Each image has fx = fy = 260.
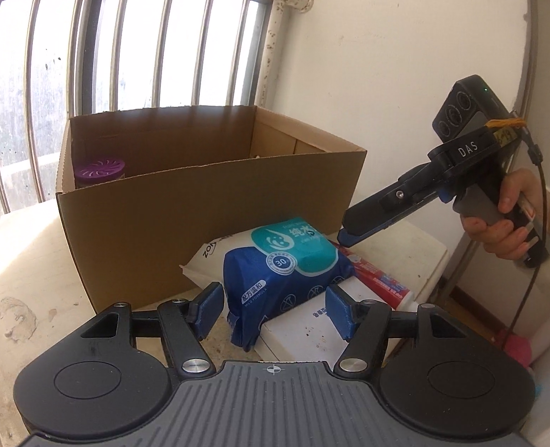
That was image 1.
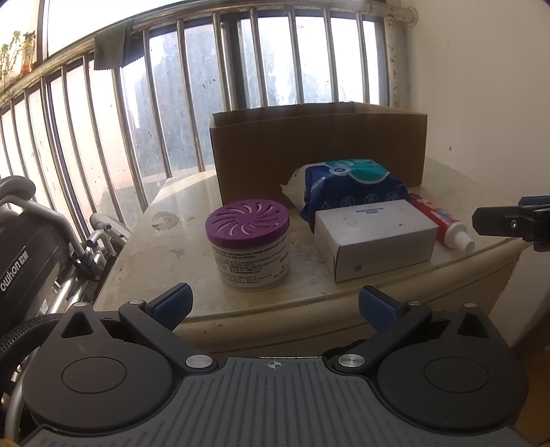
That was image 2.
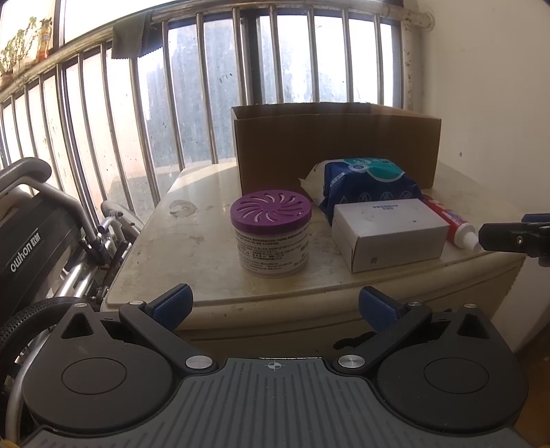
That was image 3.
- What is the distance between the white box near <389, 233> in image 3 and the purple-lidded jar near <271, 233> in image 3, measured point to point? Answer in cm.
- From the white box near <389, 233> in image 3 to the purple-lidded jar near <271, 233> in image 3 it is 9.0 centimeters.
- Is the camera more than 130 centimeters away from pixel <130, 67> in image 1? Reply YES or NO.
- NO
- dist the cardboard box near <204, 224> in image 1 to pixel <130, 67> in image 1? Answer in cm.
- The real-world distance between the cardboard box near <204, 224> in image 1 and pixel <130, 67> in image 1 is approximately 72.3 centimeters.
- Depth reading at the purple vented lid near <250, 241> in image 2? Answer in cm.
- Along the camera's viewing axis, the purple vented lid near <250, 241> in image 2 is 16.6 centimeters out.
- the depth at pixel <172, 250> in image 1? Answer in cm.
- The distance from the camera to pixel <172, 250> in image 1 is 18.4 centimeters.
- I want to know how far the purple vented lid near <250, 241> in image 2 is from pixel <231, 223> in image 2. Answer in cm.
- Straight-line distance, the purple vented lid near <250, 241> in image 2 to pixel <231, 223> in image 2: 2.5 centimeters.
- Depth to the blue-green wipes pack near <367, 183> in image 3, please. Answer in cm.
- The range from the camera to the blue-green wipes pack near <367, 183> in image 3 is 23.3 centimeters.
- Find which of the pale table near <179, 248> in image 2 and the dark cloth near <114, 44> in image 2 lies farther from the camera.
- When the pale table near <179, 248> in image 2 and the dark cloth near <114, 44> in image 2 are compared by camera distance, the farther is the dark cloth.
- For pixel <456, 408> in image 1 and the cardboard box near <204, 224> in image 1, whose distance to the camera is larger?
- In terms of distance to the camera, between pixel <456, 408> in image 1 and the cardboard box near <204, 224> in image 1 the larger belongs to the cardboard box near <204, 224> in image 1.
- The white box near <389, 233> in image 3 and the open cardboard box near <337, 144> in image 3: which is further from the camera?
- Measured from the camera, the farther of the white box near <389, 233> in image 3 and the open cardboard box near <337, 144> in image 3 is the open cardboard box.
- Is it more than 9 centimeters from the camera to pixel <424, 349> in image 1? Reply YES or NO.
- NO
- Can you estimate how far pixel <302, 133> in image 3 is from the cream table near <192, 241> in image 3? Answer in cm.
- The estimated distance from pixel <302, 133> in image 3 to the cream table near <192, 241> in image 3 is 15.8 centimeters.
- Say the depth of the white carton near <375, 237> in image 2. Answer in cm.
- Relative to the camera, the white carton near <375, 237> in image 2 sits at a depth of 17.6 centimeters.
